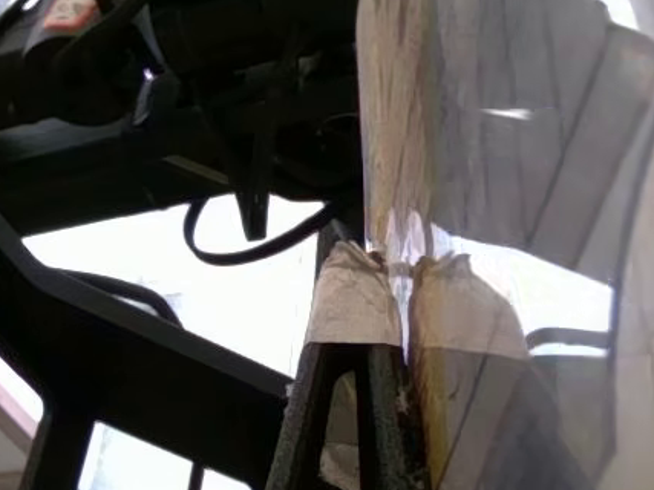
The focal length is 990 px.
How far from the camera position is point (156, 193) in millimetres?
511

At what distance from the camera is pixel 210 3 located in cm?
43.9

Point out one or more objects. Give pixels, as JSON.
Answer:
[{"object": "card", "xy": [497, 71]}]

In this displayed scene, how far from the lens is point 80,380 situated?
9.06 inches

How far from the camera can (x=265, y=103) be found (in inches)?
17.94

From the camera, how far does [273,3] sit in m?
0.432

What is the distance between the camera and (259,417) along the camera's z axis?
232 mm

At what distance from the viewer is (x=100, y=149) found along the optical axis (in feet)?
1.660
